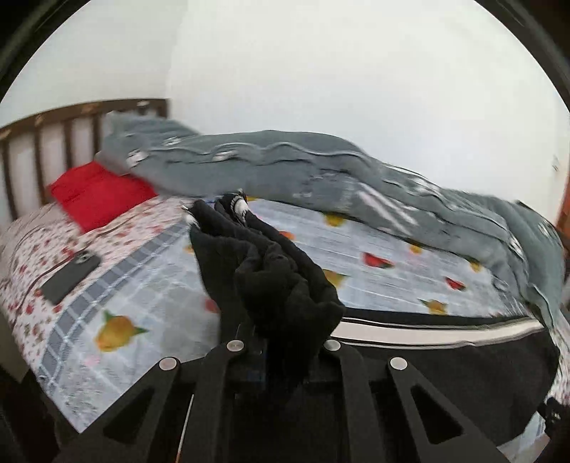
- Find the depth of the bedsheet at [150, 285]. (Unit: centimetres)
= 29.3
- I'd like the distance from the camera to the grey quilt at [320, 164]. (Unit: centimetres)
= 57.5
- Based on this photo, what's the distance between the red cloth at [96, 194] and the bedsheet at [150, 285]? (Unit: centimetres)
= 40.4
- The red cloth at [96, 194] — depth? (Unit: centimetres)
= 43.8
- Verify: the surface at [140, 386] has smaller depth from the camera than the surface at [181, 277].
= Yes.
- Between the grey quilt at [320, 164] and the surface at [134, 222], what's the distance? (Unit: centimetres)
= 51.2
